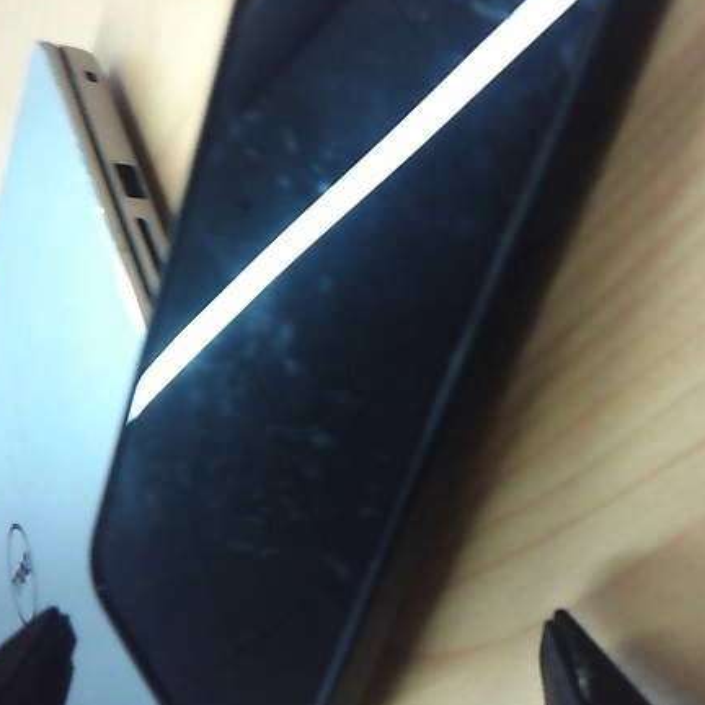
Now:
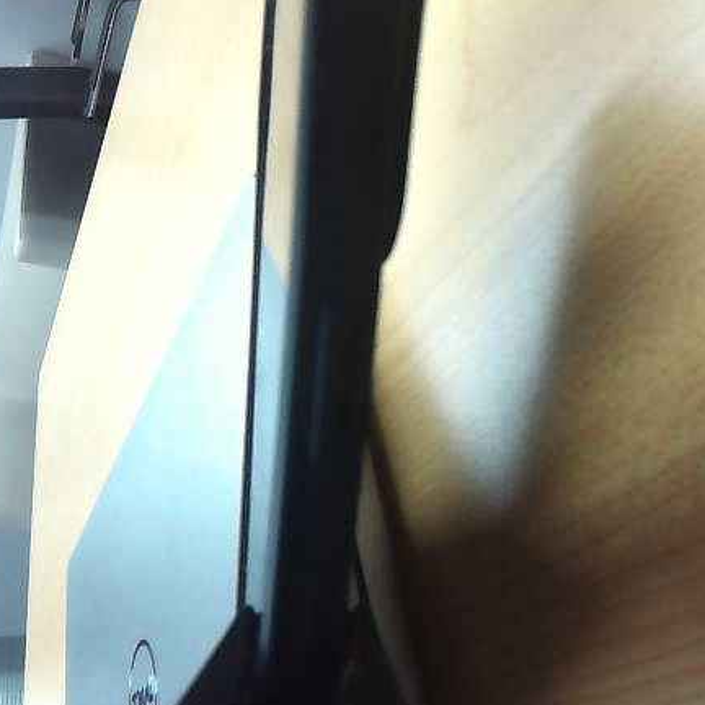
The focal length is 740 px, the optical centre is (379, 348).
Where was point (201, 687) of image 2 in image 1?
on the gripper
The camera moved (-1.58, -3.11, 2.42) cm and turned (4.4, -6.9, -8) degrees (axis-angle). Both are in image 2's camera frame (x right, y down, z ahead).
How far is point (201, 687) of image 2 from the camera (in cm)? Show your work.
In image 1: it moves with the camera, so can't triangulate
Depth ≈ 8.1 cm
